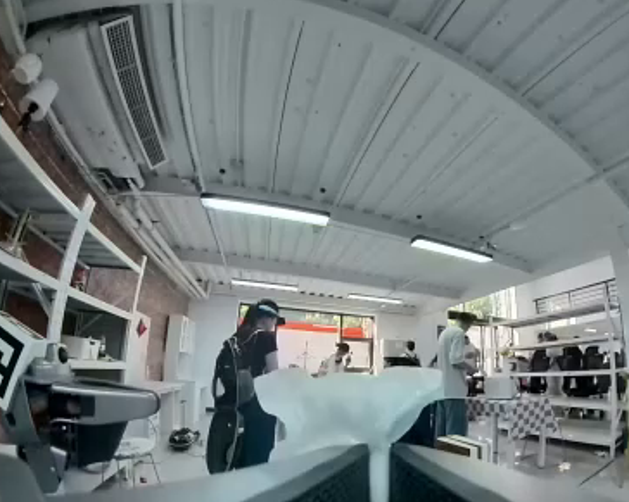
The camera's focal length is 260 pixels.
Depth reading at pixel (438, 154)? Roughly is fine.
2.1 metres
Depth reading at pixel (266, 166)? Roughly is fine.
2.6 metres
Depth reading at pixel (151, 342)? Roughly is fine.
4.0 metres
Depth reading at pixel (482, 125)? Roughly is fine.
1.7 metres
